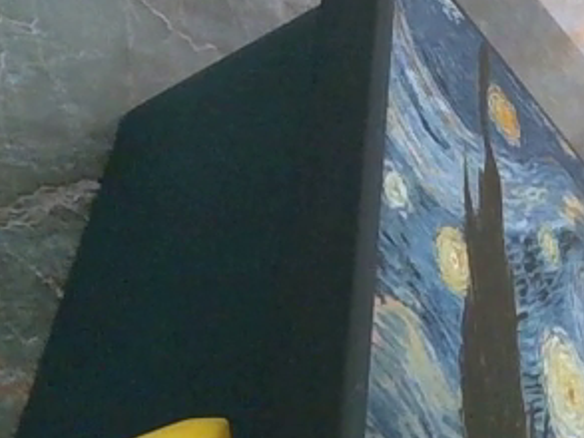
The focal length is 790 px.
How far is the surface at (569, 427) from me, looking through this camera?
0.135m
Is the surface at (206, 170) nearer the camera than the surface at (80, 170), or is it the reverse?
the surface at (206, 170)
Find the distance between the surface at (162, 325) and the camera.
0.127m
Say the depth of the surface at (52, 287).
0.156m
